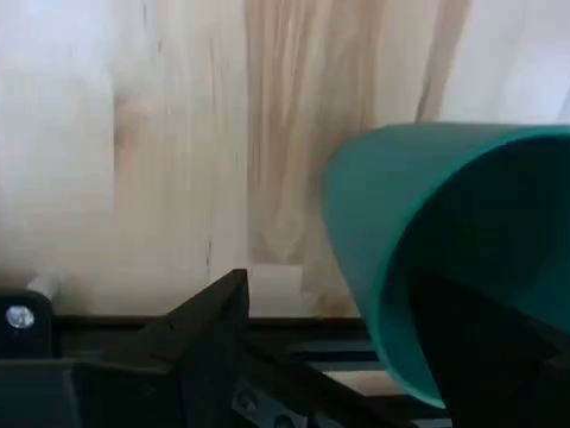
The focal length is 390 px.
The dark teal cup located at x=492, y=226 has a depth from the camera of 5.9 in.
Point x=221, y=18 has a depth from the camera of 6.8 in.
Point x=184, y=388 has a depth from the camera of 2.4 in.
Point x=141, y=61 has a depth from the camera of 6.8 in.
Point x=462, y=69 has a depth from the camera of 7.9 in.
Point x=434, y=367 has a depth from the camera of 3.6 in.
